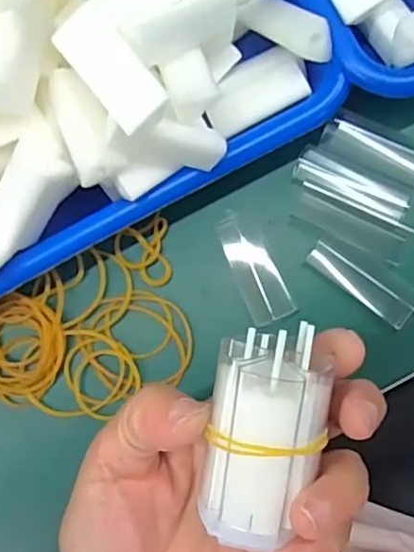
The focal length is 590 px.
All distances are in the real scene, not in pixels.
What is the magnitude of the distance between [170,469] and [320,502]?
6.3cm

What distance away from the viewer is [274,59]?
0.266m

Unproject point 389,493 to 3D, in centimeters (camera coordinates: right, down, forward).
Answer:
(12.7, 15.2, 40.5)

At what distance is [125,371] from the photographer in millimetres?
281

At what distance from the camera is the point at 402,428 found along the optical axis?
42.6 centimetres

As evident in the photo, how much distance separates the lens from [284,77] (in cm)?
26.2

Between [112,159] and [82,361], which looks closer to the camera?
[112,159]

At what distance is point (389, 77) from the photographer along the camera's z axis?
24.9cm

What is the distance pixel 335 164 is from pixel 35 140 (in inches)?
5.19

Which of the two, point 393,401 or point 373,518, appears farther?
point 393,401

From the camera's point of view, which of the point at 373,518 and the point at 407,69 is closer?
the point at 407,69

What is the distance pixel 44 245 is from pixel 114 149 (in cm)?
5.8

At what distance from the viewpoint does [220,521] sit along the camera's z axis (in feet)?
0.626

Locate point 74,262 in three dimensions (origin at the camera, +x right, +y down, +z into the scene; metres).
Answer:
(-0.063, -0.006, 0.285)

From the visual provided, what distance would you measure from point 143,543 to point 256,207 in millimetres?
150

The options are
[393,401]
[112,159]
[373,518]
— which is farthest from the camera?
[393,401]

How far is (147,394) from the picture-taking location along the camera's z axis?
20.0cm

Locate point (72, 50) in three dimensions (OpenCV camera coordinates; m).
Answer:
(-0.049, -0.082, 0.219)

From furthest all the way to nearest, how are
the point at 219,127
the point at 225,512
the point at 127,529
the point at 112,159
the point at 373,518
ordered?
the point at 373,518, the point at 219,127, the point at 112,159, the point at 127,529, the point at 225,512

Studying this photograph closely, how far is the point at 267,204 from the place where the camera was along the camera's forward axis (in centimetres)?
27.7

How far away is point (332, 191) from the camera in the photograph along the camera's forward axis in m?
0.274

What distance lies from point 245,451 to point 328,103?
0.501ft

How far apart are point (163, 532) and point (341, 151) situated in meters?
0.180
